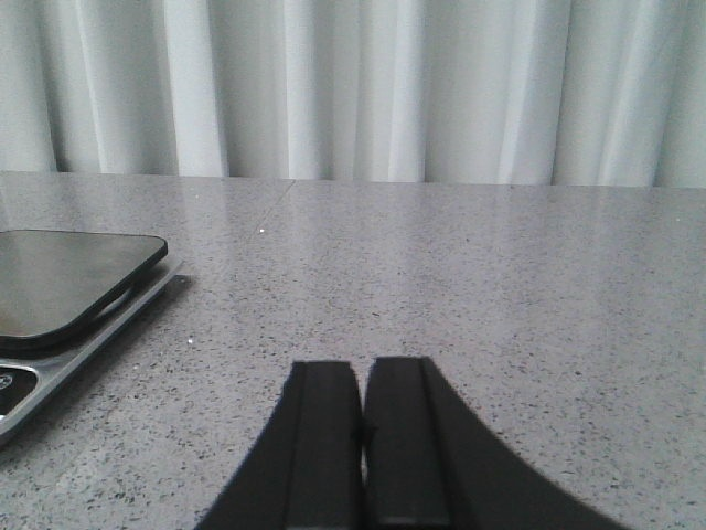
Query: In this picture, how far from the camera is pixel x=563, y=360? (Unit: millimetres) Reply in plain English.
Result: In this image, the depth of pixel x=563, y=360 is roughly 316 millimetres.
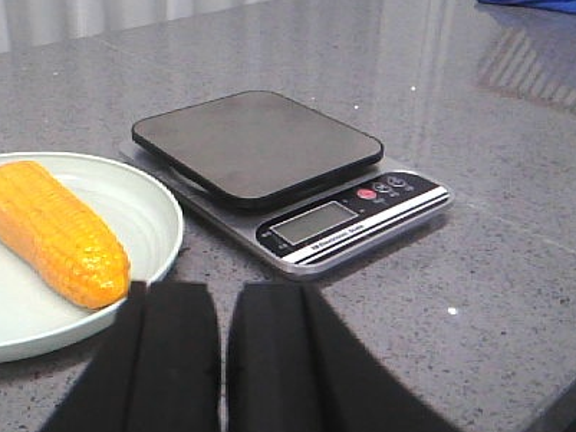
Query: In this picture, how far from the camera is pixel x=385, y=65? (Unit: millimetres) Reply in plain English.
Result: In this image, the depth of pixel x=385, y=65 is roughly 742 millimetres.
